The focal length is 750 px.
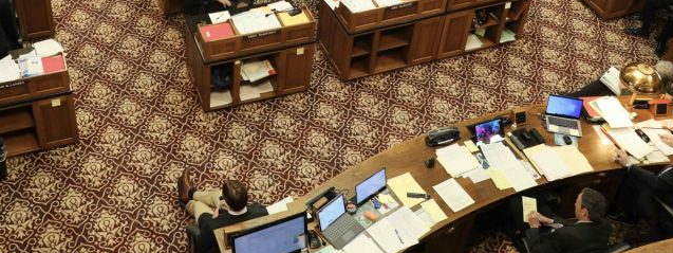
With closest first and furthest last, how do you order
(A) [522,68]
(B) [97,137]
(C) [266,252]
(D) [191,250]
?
1. (C) [266,252]
2. (D) [191,250]
3. (B) [97,137]
4. (A) [522,68]

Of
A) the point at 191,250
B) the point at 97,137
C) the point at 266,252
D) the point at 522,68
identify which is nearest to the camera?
the point at 266,252

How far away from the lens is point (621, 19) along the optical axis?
10236 millimetres

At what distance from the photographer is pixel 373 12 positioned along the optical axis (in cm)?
811

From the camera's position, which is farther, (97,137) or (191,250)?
(97,137)

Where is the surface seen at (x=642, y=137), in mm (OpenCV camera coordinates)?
(2773, 93, 7068)

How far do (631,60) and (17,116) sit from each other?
7.16 meters

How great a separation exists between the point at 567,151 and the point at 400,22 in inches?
98.1

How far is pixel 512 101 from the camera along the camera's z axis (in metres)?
8.66

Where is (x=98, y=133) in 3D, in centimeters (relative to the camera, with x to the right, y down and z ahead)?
(-246, 8, 754)

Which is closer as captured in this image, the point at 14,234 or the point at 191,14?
the point at 14,234

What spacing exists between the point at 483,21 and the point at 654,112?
8.49 feet

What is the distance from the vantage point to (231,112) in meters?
8.01

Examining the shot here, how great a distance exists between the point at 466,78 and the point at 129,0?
436cm

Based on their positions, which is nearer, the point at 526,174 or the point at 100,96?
the point at 526,174

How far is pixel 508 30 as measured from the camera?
9.63m

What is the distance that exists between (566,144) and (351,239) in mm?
2382

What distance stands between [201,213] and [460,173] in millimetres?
2199

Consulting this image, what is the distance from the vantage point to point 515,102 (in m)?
8.65

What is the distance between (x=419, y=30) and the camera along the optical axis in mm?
8614

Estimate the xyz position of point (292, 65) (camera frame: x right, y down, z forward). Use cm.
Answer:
(-48, -66, 802)

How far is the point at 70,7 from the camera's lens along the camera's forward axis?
362 inches

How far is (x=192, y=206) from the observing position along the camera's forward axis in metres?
6.47
